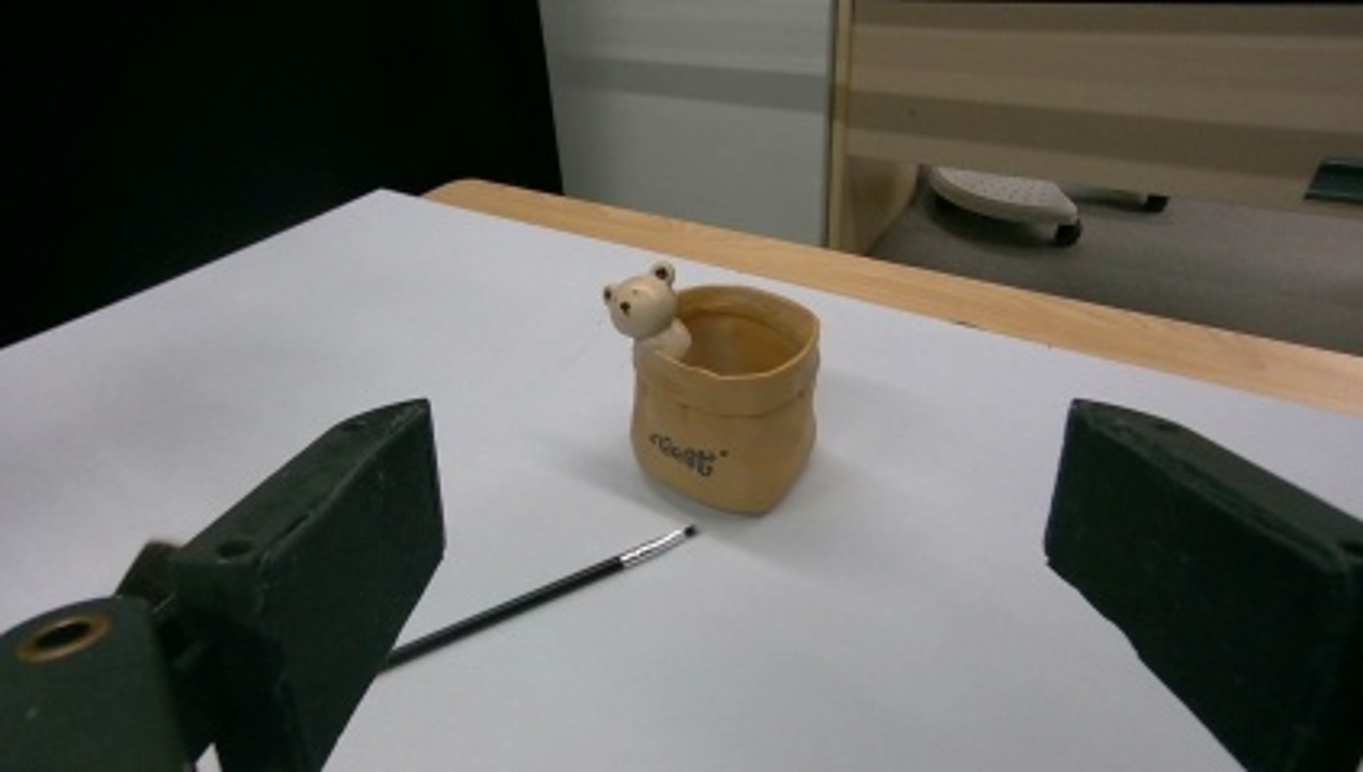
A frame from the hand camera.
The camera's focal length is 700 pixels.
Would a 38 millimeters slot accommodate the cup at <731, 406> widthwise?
No.

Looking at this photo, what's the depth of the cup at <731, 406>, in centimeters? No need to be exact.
Looks like 27 centimeters.

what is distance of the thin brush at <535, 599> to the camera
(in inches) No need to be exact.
I'd estimate 11 inches.

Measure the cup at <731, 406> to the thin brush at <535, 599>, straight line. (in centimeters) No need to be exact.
approx 11 centimeters

